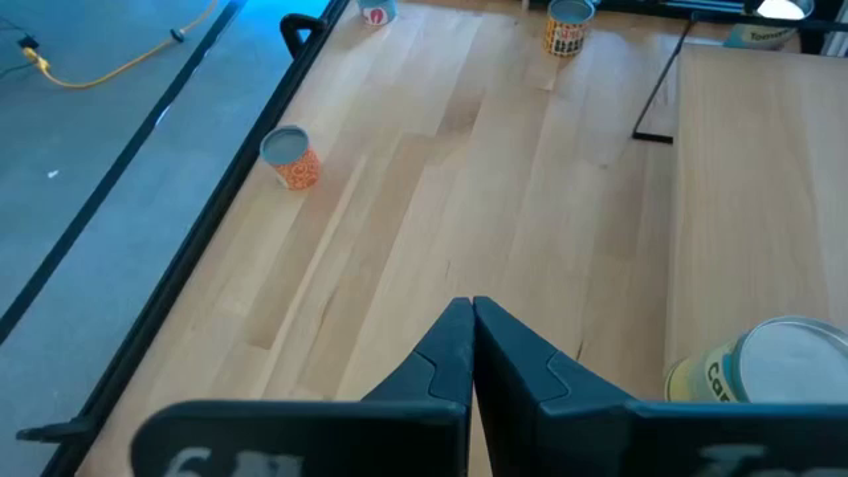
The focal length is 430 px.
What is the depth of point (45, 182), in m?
1.850
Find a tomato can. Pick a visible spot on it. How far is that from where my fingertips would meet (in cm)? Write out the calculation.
Where the fingertips would meet: at (467, 317), depth ≈ 11.0 cm
Tomato can: at (570, 40), depth ≈ 62.8 cm
Ahead = object depth − fingertip depth = 62.8 − 11.0 = 51.8 cm
Right of the fingertips ≈ 20.0 cm
Down from the fingertips ≈ -31.8 cm
Distance = √(ahead² + right² + down²) = √(51.8² + 20.0² + (-31.8)²) = 64.0 cm
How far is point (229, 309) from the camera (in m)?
0.522
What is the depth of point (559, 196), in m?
0.545
